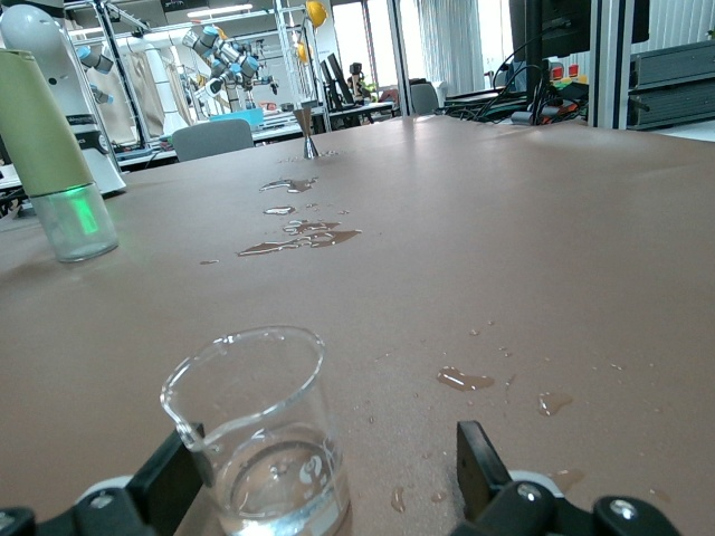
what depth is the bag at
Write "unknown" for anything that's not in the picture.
unknown
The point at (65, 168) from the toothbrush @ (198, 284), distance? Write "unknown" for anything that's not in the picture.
unknown
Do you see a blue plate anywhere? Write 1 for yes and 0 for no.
0
